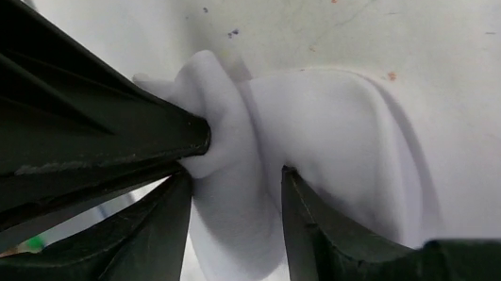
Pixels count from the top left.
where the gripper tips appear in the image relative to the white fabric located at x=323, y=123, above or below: below
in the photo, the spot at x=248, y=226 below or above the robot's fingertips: below
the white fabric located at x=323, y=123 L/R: right
